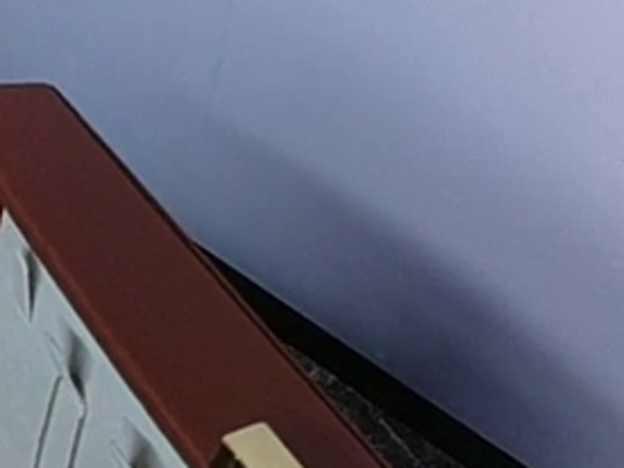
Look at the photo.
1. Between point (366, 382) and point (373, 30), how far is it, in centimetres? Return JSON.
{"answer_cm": 19.3}
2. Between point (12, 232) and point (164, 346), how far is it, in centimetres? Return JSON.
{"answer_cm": 6.6}
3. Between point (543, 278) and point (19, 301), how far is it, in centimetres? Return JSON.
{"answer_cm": 23.6}
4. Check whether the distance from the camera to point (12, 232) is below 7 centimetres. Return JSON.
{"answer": false}
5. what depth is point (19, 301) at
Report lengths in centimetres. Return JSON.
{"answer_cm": 16.8}
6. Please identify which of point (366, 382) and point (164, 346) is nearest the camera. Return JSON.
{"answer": "point (164, 346)"}
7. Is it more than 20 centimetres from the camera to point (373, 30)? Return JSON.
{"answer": true}
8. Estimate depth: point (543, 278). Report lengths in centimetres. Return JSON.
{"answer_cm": 33.3}
